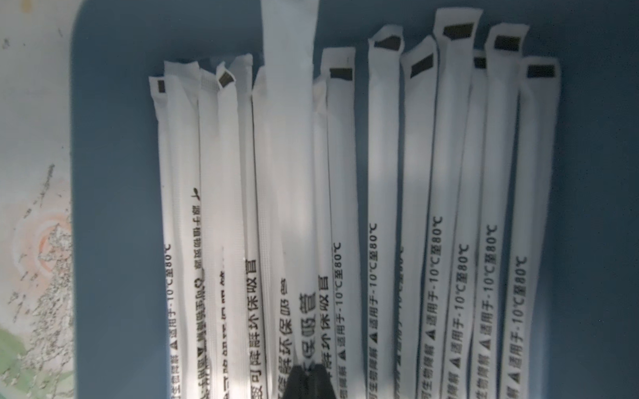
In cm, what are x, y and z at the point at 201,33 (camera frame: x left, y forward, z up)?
(4.7, 10.8, 6.1)

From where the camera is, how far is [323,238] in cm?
11.1

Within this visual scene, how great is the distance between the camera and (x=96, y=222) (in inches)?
3.55

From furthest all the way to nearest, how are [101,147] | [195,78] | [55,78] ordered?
[55,78]
[195,78]
[101,147]

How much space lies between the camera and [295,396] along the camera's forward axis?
2.86 inches

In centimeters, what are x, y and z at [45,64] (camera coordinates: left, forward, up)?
(15.1, 14.3, 6.9)

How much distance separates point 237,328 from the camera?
111mm

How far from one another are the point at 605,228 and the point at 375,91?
0.090m

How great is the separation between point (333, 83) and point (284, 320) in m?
0.094

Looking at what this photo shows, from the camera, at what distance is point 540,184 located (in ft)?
0.356

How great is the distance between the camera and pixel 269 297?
11.1 cm

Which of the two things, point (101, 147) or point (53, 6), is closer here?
point (101, 147)

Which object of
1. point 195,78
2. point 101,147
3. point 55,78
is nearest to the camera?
point 101,147

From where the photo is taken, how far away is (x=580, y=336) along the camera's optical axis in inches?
3.93

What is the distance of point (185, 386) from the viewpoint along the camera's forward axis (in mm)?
110

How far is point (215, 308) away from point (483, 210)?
0.381 ft

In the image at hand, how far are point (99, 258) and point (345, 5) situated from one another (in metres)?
0.124

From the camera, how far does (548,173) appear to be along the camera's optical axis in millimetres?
109

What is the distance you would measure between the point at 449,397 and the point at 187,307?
0.114 metres

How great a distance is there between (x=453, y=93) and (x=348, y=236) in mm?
65

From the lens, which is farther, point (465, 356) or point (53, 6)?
point (53, 6)

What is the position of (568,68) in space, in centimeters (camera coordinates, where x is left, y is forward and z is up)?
(-9.2, 11.0, 4.5)

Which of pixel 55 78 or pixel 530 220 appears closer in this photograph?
pixel 530 220
